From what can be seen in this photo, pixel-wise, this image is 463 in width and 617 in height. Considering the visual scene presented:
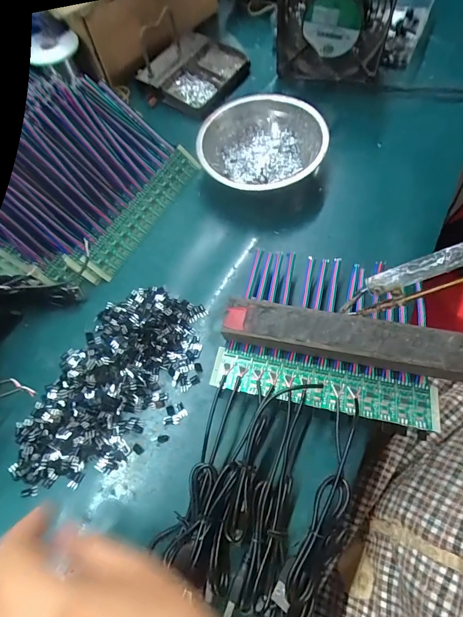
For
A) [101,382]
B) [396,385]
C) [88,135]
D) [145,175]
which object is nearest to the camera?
[396,385]

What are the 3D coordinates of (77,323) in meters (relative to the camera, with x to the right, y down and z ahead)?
(-0.140, 0.014, 0.324)

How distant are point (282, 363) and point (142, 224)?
0.652ft

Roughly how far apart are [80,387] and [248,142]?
302 millimetres

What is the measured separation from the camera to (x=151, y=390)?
0.293 m

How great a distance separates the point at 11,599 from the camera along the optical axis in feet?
0.491

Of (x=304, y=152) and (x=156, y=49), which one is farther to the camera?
(x=156, y=49)

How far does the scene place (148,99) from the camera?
43.6 centimetres

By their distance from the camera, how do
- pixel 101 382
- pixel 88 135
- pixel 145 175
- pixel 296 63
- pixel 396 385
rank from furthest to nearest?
pixel 296 63
pixel 145 175
pixel 88 135
pixel 101 382
pixel 396 385

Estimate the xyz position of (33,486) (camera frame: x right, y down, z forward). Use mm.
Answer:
(-147, 133, 266)

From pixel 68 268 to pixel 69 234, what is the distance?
32mm

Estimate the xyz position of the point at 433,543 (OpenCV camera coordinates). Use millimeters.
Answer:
(147, 171, 260)

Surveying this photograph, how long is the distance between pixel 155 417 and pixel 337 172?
29.2cm

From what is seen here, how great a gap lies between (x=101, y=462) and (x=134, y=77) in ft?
1.400

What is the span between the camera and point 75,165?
31.9cm

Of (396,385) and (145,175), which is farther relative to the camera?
(145,175)

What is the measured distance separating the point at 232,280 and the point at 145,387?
121 mm

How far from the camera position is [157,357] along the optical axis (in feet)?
0.988

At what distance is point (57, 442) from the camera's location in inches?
10.79

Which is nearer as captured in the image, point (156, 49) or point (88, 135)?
point (88, 135)

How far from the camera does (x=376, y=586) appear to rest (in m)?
0.296

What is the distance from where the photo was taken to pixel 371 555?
318mm

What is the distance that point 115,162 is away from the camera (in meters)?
0.341
